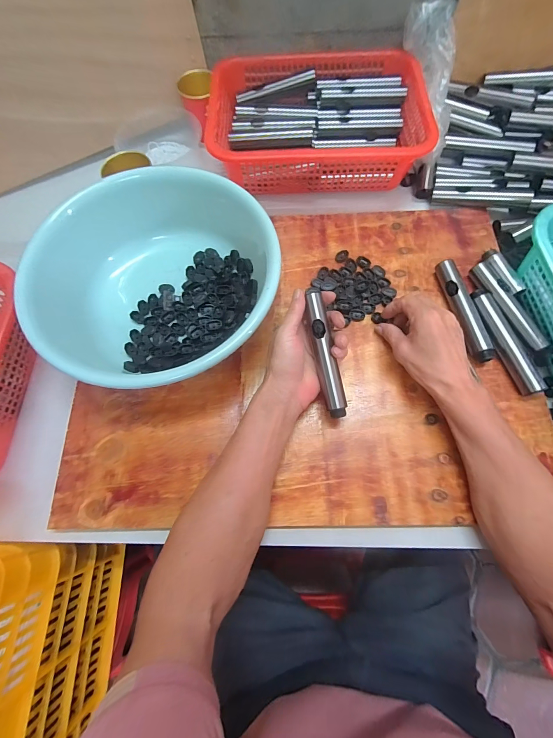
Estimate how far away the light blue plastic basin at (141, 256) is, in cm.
41.1
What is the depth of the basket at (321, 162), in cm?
52.4
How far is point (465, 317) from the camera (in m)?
0.426
